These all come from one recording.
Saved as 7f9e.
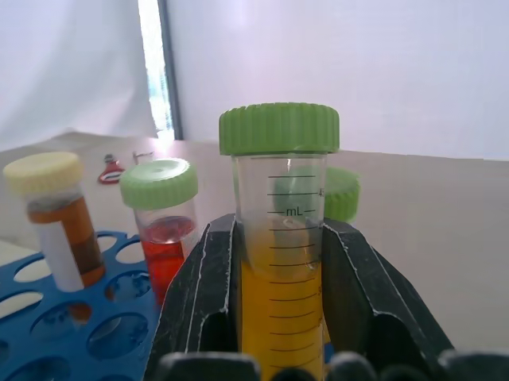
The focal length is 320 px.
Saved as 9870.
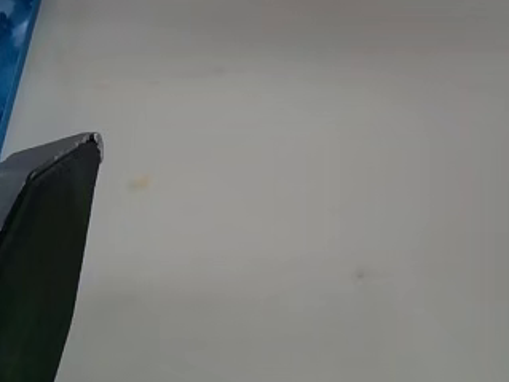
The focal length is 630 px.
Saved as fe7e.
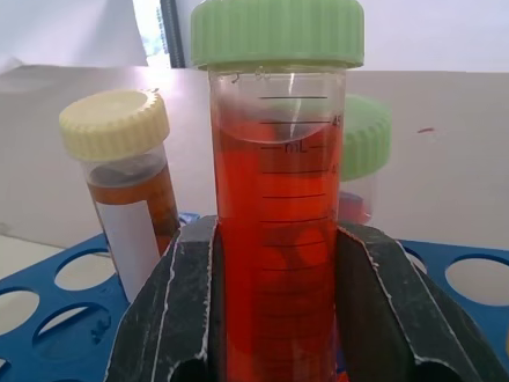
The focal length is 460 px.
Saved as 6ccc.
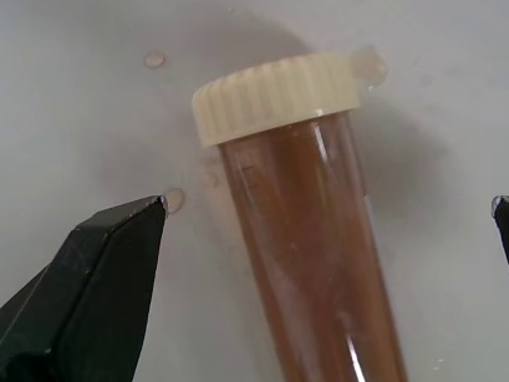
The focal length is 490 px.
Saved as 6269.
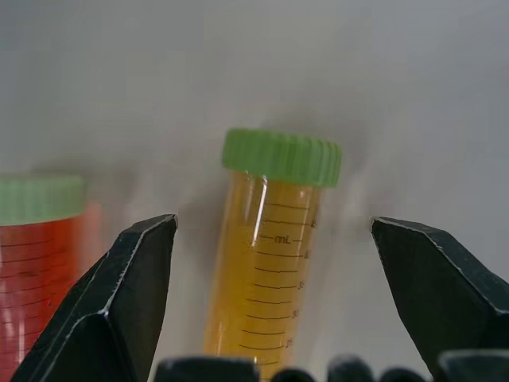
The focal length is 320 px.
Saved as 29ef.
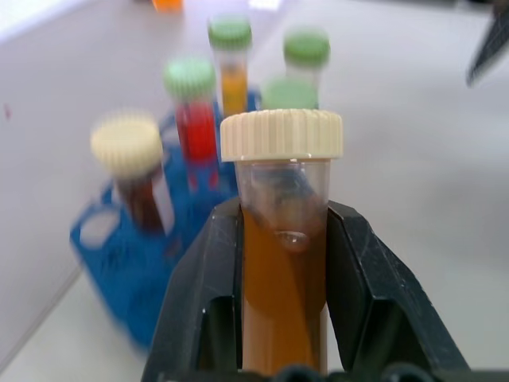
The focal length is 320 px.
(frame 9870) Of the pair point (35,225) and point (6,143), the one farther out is point (6,143).
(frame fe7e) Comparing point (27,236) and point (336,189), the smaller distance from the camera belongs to point (336,189).
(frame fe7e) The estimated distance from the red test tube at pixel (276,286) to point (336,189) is 2cm.
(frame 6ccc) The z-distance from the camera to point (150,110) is 12cm.
